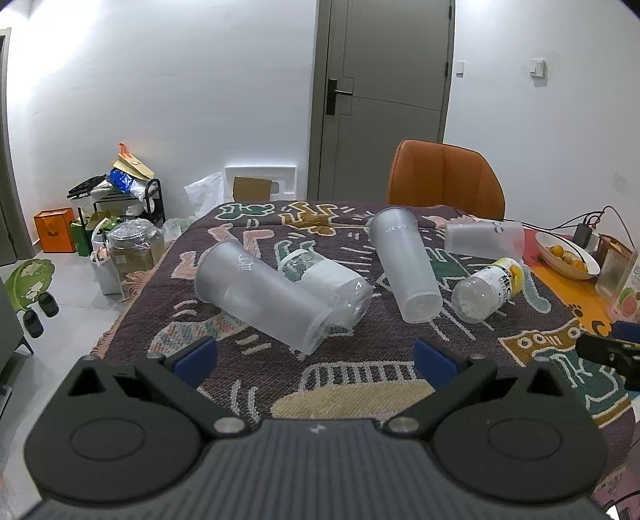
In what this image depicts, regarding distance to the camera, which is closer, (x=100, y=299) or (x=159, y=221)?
(x=100, y=299)

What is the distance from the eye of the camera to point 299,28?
1.337 metres

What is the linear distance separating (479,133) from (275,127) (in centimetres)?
120.2

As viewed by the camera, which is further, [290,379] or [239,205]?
[239,205]

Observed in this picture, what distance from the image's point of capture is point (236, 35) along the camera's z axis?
1318mm

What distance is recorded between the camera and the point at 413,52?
56.97 inches

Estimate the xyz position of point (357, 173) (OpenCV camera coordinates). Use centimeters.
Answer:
(26.0, -61.0, 185.8)

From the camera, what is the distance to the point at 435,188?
37.41 inches

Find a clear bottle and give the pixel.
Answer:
(332,286)

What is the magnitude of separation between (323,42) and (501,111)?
1079mm

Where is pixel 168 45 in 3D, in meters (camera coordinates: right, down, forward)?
(-0.917, -1.368, 1.275)

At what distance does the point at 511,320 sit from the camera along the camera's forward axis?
0.363 m

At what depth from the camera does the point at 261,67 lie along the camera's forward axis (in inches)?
57.19

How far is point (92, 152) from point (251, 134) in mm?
1203

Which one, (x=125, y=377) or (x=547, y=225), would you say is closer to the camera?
(x=125, y=377)

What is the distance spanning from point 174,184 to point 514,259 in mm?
1931

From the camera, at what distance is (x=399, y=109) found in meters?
1.655

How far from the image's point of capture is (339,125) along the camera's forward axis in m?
1.690

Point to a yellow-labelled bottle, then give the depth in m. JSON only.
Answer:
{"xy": [488, 288], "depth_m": 0.337}
